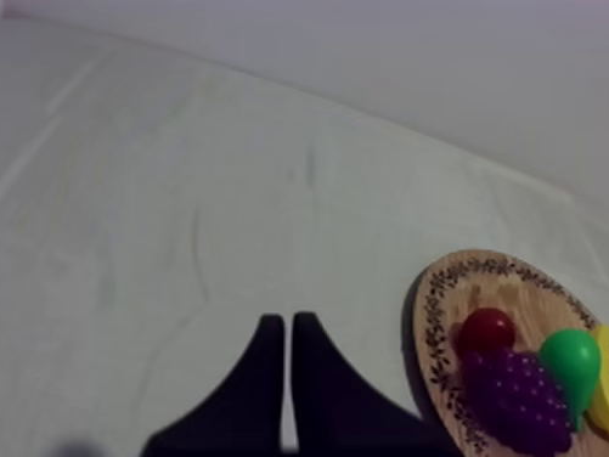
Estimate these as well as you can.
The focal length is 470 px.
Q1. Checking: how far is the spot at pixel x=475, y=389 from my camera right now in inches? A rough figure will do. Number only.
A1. 13

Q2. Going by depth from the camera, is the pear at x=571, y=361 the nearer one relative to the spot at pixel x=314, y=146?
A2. Yes

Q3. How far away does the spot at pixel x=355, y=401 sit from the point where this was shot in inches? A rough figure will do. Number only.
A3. 3

